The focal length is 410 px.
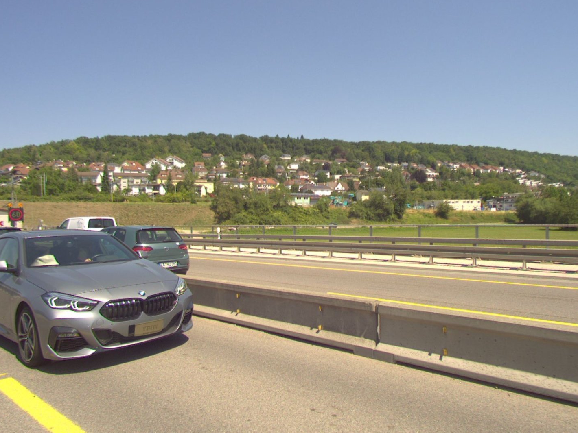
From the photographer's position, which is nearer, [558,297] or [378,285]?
[558,297]

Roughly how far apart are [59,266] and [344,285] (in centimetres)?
611

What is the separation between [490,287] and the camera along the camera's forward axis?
29.8 ft

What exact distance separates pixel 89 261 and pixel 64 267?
15.5 inches

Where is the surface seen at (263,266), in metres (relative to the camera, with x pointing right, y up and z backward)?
(-0.89, -1.70, -14.28)

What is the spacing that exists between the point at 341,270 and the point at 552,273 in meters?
5.61

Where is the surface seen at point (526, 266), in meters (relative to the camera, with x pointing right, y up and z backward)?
(6.60, -1.34, -11.26)

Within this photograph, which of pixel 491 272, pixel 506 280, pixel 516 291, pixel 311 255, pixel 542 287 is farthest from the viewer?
pixel 311 255

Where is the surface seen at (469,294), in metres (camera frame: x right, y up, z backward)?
(3.68, -1.54, -8.26)

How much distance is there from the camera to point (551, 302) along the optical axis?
7256mm

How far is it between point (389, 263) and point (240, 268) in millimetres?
4963

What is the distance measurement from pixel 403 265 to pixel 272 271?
168 inches

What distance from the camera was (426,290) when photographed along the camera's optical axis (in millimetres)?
8680

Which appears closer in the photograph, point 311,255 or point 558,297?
point 558,297

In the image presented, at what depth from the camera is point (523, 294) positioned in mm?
8035

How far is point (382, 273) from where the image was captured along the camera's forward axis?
11820mm

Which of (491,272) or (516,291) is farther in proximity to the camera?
(491,272)

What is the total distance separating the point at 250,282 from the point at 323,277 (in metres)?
2.00

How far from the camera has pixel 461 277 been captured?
10.7 m

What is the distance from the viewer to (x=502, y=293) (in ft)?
27.0

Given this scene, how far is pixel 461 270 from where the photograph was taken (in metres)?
11.7

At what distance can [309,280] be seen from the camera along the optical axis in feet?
34.3

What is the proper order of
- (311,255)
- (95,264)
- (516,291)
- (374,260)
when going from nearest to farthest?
(95,264)
(516,291)
(374,260)
(311,255)
